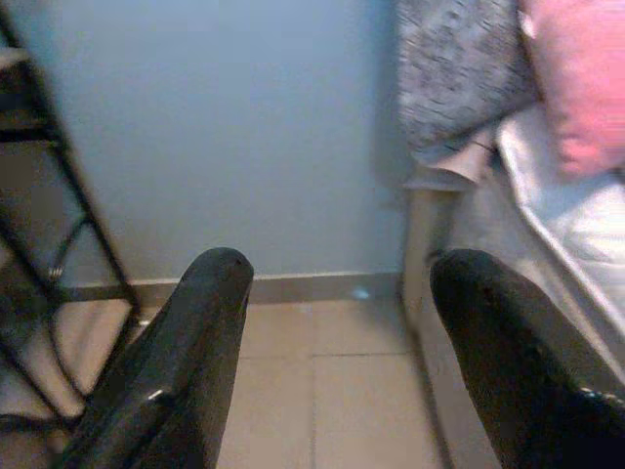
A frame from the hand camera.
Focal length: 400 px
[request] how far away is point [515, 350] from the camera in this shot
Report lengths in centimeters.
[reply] Approx. 6.8 cm.
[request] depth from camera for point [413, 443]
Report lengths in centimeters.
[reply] Approx. 81.0 cm.
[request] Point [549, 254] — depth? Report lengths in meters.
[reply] Approx. 0.422 m.
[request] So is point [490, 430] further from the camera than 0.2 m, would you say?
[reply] Nope.
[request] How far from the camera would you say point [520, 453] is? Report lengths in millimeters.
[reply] Approx. 69 mm.
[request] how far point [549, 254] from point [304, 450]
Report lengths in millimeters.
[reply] Approx. 634 mm.
